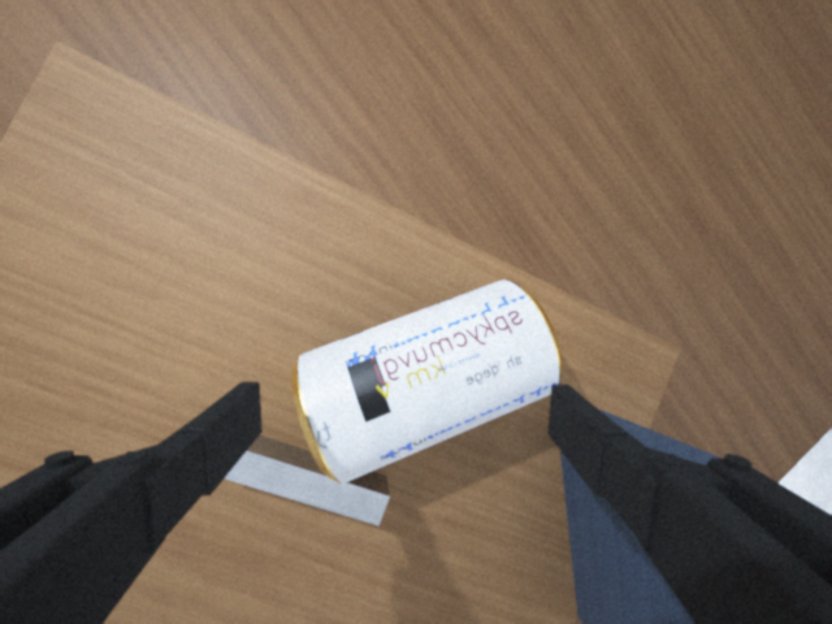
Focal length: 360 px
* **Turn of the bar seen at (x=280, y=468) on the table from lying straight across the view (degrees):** 21
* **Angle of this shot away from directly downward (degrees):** 8
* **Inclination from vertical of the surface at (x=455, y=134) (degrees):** 90
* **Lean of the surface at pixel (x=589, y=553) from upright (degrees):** 0
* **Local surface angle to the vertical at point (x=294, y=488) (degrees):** 90
